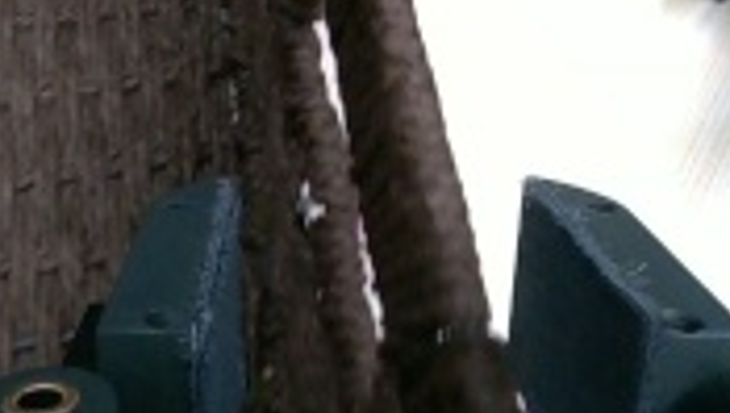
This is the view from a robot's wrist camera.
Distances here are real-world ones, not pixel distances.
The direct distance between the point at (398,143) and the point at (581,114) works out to 0.169 metres.
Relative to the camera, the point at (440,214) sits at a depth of 0.114 metres.
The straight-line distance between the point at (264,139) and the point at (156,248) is 0.133 metres.
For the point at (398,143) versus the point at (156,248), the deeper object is the point at (398,143).
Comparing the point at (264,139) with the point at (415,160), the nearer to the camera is the point at (415,160).
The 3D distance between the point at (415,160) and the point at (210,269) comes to 0.046 metres.
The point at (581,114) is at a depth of 0.281 metres.
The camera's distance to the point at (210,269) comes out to 0.085 metres.
